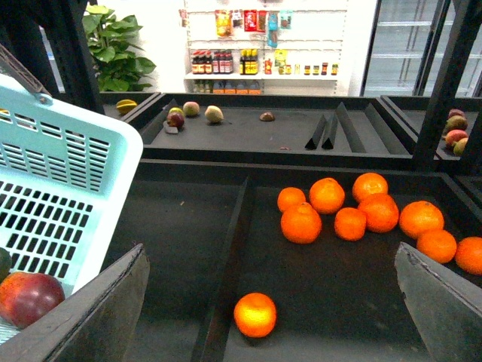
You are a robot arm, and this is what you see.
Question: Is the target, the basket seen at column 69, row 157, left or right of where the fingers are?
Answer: left

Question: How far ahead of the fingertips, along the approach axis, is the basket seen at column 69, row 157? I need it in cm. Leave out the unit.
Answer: 31.5

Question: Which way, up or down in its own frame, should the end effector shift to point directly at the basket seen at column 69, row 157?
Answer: down

